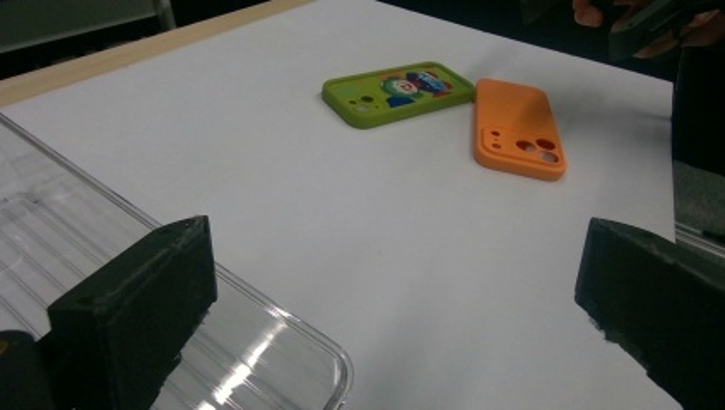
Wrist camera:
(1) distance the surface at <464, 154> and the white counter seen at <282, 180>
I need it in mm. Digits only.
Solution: 156
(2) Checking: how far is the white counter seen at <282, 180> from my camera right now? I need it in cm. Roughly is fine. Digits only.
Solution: 28
